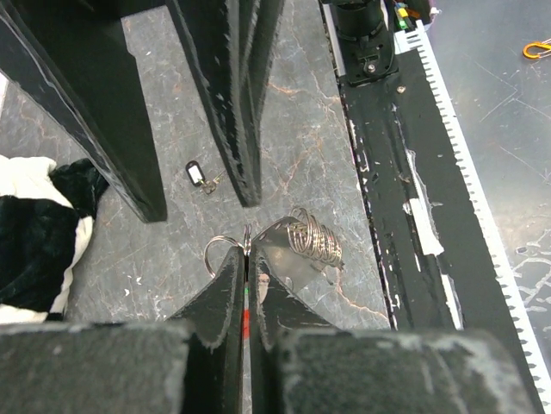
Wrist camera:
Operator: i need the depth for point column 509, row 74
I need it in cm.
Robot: About 47.9 centimetres.
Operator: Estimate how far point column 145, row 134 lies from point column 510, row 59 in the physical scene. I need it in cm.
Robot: roughly 51.7 centimetres
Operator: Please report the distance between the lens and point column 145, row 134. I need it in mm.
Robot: 131 millimetres.
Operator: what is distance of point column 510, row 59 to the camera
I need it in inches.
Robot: 19.1 inches or so.
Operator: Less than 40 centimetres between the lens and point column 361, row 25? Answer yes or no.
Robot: no
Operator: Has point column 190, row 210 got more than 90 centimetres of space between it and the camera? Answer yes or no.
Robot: no
